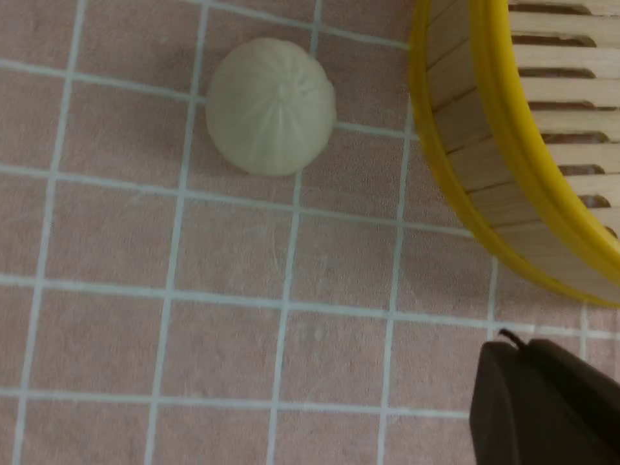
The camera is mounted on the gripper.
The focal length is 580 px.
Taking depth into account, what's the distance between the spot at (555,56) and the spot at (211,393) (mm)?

The segment joining the spot at (555,56) and the spot at (211,393) has a length of 201mm.

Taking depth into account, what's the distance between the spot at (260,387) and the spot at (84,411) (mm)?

The segment joining the spot at (260,387) and the spot at (84,411) has a length of 71mm.

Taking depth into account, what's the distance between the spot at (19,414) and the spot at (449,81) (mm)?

The segment joining the spot at (19,414) and the spot at (449,81) has a length of 217mm.

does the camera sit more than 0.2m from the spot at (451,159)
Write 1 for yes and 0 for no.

1

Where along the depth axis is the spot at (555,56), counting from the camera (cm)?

From where the picture was taken, the spot at (555,56) is about 25.0cm away.

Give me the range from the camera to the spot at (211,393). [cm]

Relative to the camera, the spot at (211,393) sits at a depth of 24.1cm.

